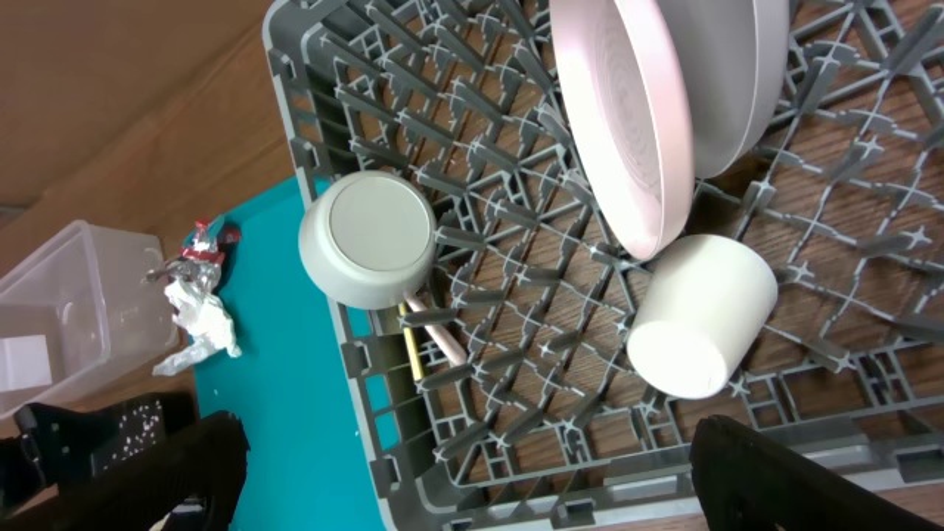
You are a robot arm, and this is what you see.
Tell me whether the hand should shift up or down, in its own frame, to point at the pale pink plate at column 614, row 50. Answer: It's up in the gripper's frame.
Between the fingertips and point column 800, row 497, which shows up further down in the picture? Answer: Point column 800, row 497 is further down in the picture.
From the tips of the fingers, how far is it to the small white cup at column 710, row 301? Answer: 0.223 m away.
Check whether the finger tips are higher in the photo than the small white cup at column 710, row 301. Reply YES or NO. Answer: NO.
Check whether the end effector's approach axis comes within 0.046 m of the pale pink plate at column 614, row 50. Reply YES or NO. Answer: NO.
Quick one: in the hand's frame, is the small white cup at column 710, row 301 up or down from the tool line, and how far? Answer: Move 0.061 m down.
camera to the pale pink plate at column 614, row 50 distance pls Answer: Roughly 0.302 m from the viewpoint.
